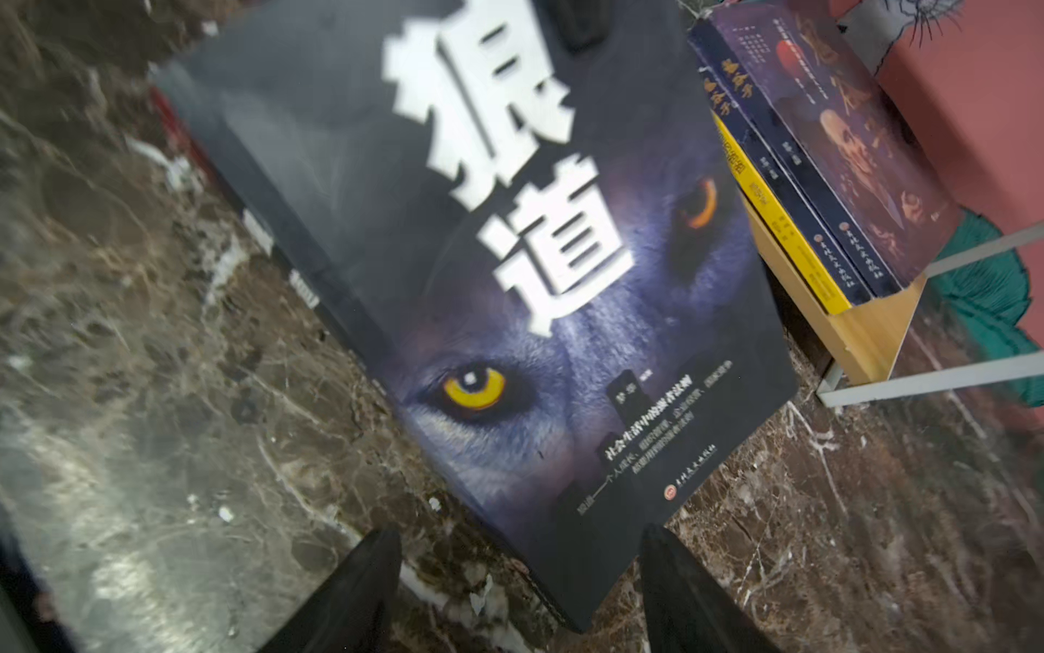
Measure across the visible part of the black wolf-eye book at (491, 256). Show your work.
Physical size ~ 14.3 cm
Edges: (361, 357), (702, 94)
Apparent size = sqrt((702 - 361)**2 + (357 - 94)**2) = 431 px
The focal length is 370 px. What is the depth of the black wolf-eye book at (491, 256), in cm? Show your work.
Depth = focal length * physical size / apparent size = 370 * 14.3 / 431 = 12.3 cm
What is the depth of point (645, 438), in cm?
15.0
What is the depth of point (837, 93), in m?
0.274
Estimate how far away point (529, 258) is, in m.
0.124
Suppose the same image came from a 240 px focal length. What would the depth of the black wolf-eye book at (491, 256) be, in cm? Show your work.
Depth = focal length * physical size / apparent size = 240 * 14.3 / 431 = 8.0 cm
